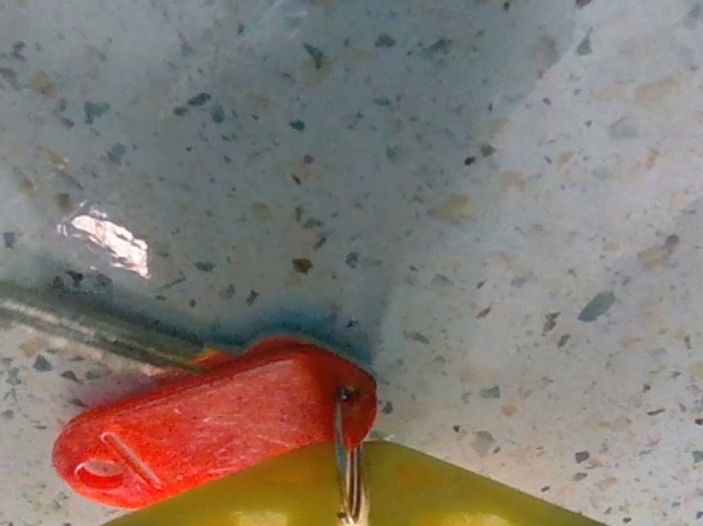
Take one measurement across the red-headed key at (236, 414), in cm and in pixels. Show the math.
True size: about 5.0 cm
Edge pixels: (53, 463), (372, 379)
Size in the image = sqrt((372 - 53)^2 + (463 - 379)^2) = 330 px
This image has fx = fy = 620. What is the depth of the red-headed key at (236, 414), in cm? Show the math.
Depth = focal length * true size / size in the image = 620 * 5.0 / 330 = 9.4 cm
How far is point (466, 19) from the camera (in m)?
0.067
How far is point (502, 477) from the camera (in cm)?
10.1
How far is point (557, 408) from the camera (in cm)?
9.4
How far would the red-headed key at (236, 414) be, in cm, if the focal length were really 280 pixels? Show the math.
Depth = focal length * true size / size in the image = 280 * 5.0 / 330 = 4.2 cm
